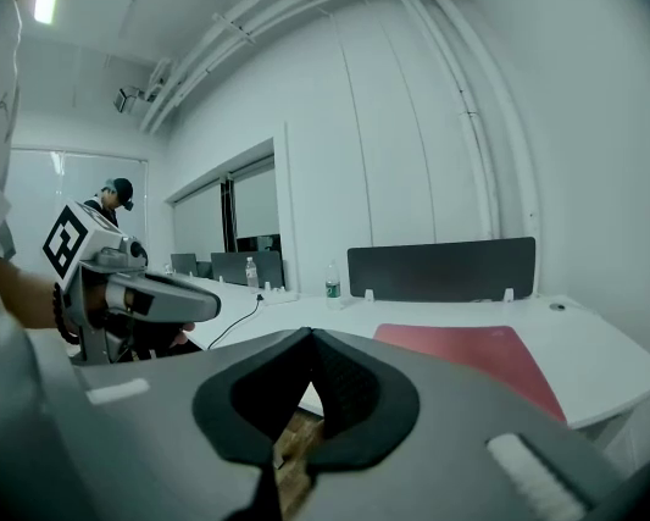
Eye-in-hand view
the spot at 233,242 depth from viewpoint: 161.0 cm
the spot at 299,97 depth from viewpoint: 89.5 cm
the spot at 304,194 depth from viewpoint: 101.1 cm
the spot at 214,86 depth from viewpoint: 124.0 cm
the spot at 182,128 depth from viewpoint: 160.0 cm
the spot at 270,289 depth from viewpoint: 111.1 cm
the spot at 410,109 camera range: 67.4 cm
line length the spot at 233,242 to the spot at 299,97: 133.2 cm
